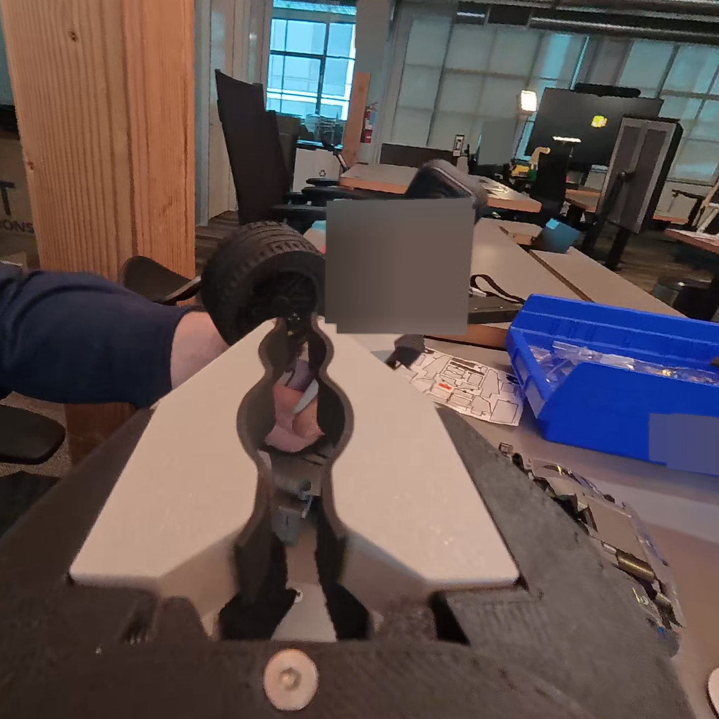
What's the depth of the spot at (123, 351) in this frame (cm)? Approximately 33.3 centimeters.
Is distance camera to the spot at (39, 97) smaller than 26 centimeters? No.
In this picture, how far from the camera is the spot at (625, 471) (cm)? Approximately 50.2 centimeters.
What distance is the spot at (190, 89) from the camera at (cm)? Approximately 63.0 centimeters.
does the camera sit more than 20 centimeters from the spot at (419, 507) No.
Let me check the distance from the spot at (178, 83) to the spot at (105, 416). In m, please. Approximately 0.516 meters.
